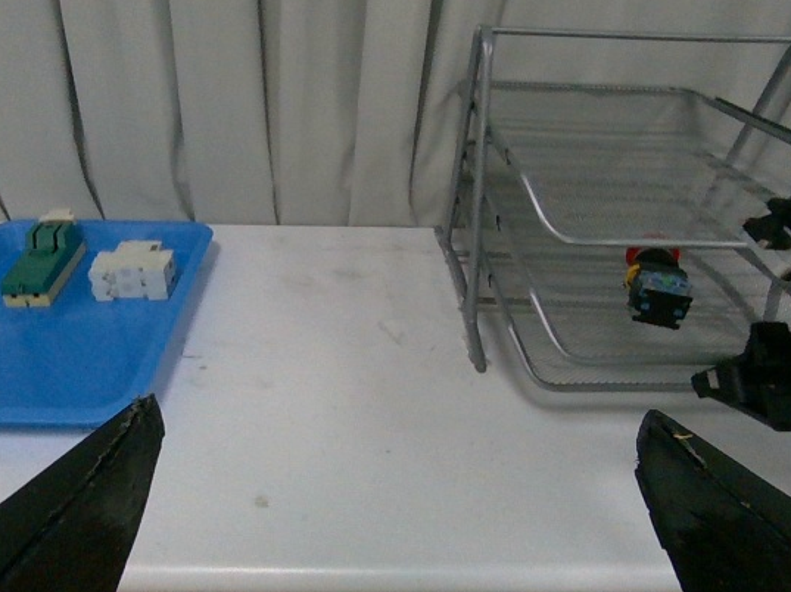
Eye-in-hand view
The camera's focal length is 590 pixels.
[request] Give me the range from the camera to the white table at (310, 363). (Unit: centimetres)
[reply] 53.5 centimetres from the camera.
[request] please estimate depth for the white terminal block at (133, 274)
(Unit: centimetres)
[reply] 60.2 centimetres or so.
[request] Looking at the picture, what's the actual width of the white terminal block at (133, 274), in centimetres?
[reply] 8.5 centimetres or so.
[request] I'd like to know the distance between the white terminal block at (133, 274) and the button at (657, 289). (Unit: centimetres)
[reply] ~47.8 centimetres
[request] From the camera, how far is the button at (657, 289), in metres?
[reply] Looks like 0.438 metres.
